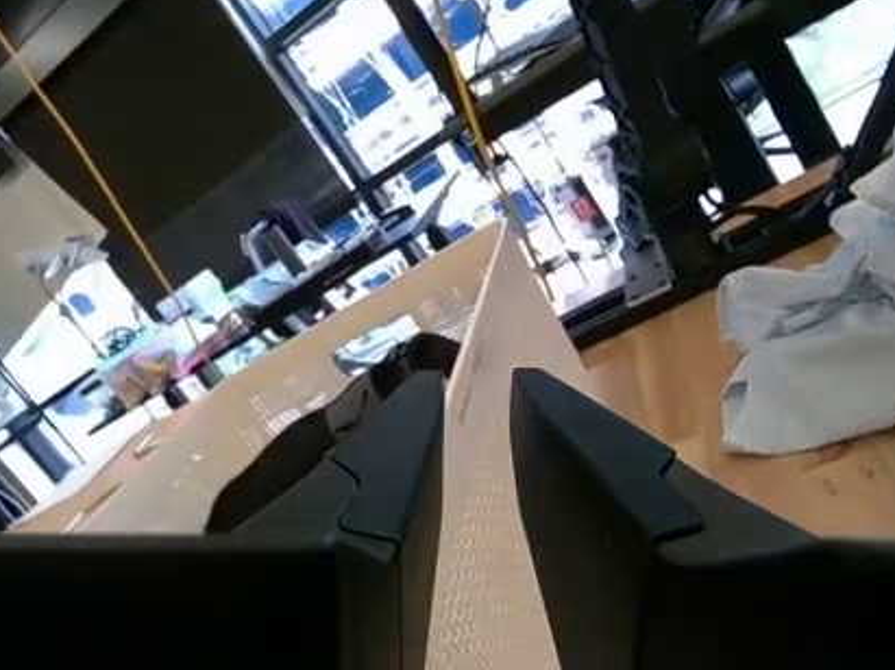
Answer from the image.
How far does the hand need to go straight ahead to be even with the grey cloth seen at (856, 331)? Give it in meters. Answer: 0.289 meters.
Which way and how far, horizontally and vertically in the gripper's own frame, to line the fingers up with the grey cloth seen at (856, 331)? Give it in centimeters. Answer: 25.6 centimeters to the right and 11.4 centimeters down.
